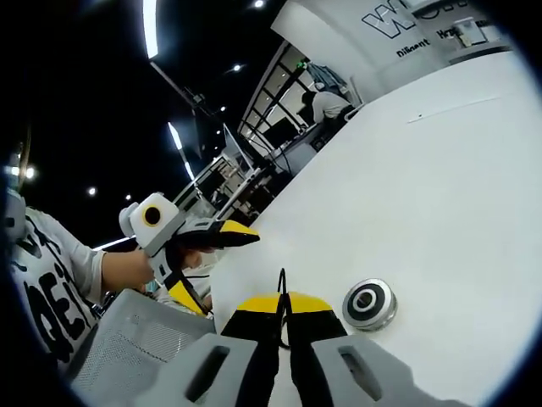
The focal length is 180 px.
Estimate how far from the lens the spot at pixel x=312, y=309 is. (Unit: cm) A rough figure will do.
8 cm.

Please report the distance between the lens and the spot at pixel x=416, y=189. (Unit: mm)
167 mm.

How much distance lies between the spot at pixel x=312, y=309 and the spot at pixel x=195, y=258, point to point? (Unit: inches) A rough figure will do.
9 in.

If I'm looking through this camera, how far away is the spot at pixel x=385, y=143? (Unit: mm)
317 mm.

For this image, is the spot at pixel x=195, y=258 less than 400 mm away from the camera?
Yep.

